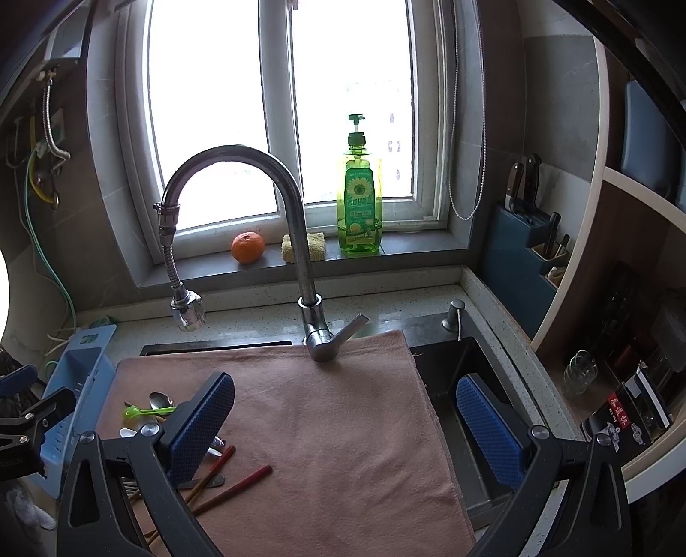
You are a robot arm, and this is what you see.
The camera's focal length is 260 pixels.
1. Which sits further from the lens, the point at (160, 399) or the point at (206, 235)? Answer in a sentence.
The point at (206, 235) sits farther back.
2. Which sits further from the lens, the point at (356, 472) or the point at (428, 83)? Answer in a sentence.
The point at (428, 83) sits farther back.
3. Which sits further from the lens, the point at (278, 456) or the point at (235, 223)? Answer in a sentence.
The point at (235, 223) sits farther back.
4. The point at (265, 238) is how far from the camera? Round it. Tell me briefly.
Maybe 60 cm.
